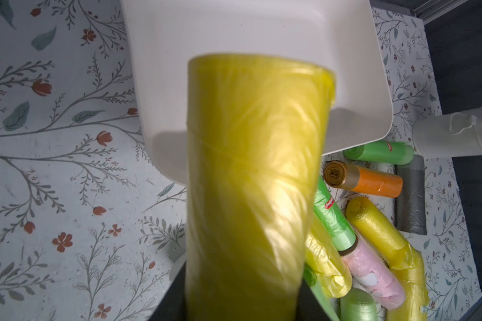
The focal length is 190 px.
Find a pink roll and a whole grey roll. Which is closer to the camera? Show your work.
Pink roll: pixel (368, 269), depth ≈ 28.7 cm
Whole grey roll: pixel (410, 200), depth ≈ 37.1 cm
Compare the depths: 28.7 < 37.1
Answer: pink roll
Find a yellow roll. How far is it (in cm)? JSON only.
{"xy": [260, 100], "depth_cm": 4.5}
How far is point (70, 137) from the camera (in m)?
0.205
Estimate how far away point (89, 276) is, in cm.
19.9
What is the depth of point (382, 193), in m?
0.335
